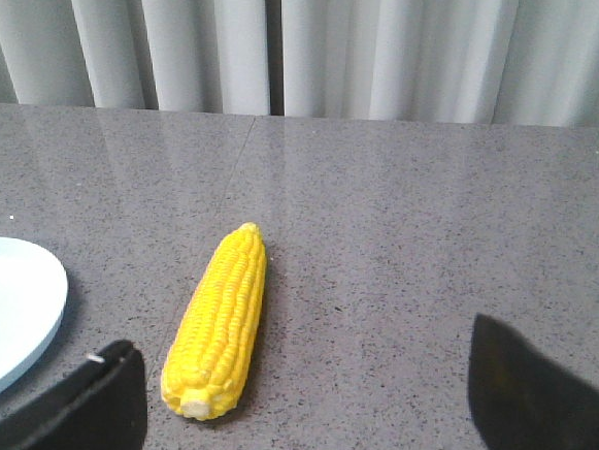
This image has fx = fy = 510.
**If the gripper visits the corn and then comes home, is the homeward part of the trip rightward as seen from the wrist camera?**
Yes.

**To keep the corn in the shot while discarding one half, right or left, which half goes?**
Right.

